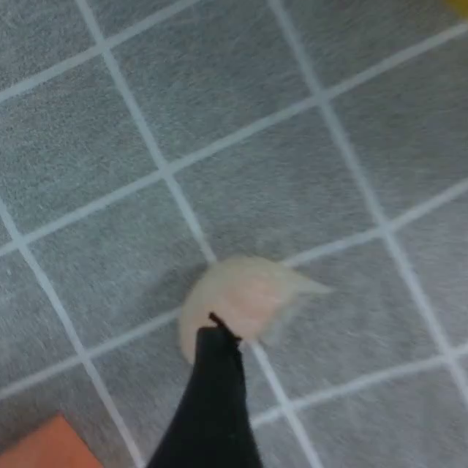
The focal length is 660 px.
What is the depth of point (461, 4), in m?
0.172
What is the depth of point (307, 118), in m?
0.181
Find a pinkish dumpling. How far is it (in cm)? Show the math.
Pixel: (253, 292)
Edges: (176, 318), (320, 283)
Size in pixels = sqrt((320 - 176)^2 + (318 - 283)^2) = 148 px
True size ≈ 4.2 cm
Depth = focal length * true size / size in pixels = 660 * 4.2 / 148 = 18.7 cm
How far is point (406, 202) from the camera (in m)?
0.181
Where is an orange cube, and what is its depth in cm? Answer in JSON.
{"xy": [47, 446], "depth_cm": 18.8}
